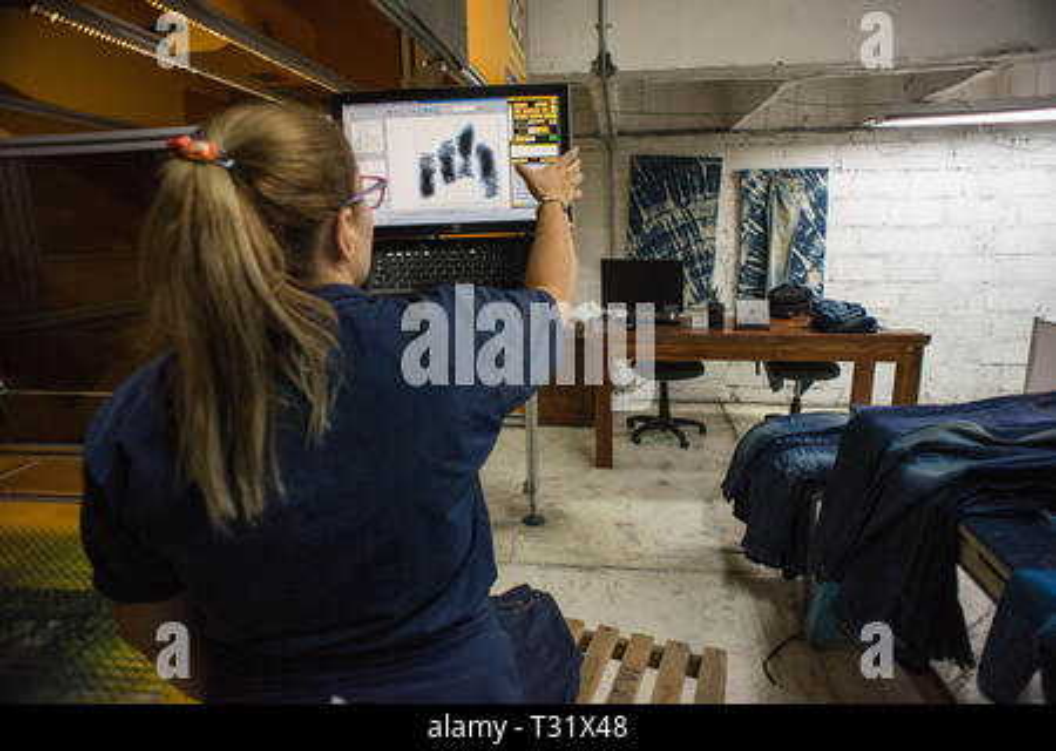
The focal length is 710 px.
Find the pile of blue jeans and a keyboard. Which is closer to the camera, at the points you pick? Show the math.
Pile of blue jeans: at (782, 484), depth ~ 196.6 cm
Keyboard: at (447, 264), depth ~ 157.2 cm
Compare the depths: 157.2 < 196.6
Answer: keyboard
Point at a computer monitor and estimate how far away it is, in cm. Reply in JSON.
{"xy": [456, 153], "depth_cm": 157.9}
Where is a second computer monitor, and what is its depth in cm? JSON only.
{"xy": [641, 285], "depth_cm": 355.4}
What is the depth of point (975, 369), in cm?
454.2
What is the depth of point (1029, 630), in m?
1.077
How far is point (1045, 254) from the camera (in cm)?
437.8
